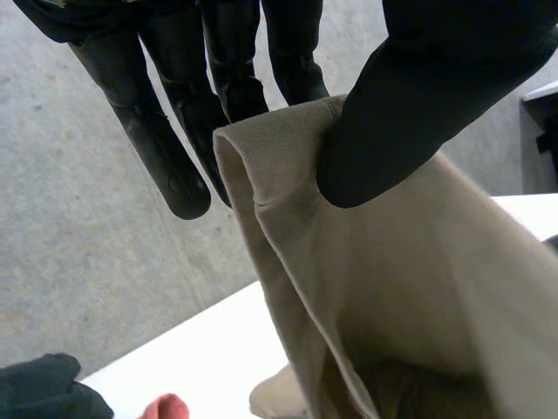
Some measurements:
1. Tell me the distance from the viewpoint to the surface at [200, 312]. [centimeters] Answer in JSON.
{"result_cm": 75.0}
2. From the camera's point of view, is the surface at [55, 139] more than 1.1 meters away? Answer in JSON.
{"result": false}
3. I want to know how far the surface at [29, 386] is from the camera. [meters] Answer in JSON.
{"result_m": 0.290}
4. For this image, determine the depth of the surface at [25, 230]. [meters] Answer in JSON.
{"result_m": 0.594}
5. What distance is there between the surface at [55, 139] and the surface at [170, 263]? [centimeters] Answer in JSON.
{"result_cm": 31.7}
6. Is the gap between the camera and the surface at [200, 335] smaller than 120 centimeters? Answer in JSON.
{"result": true}
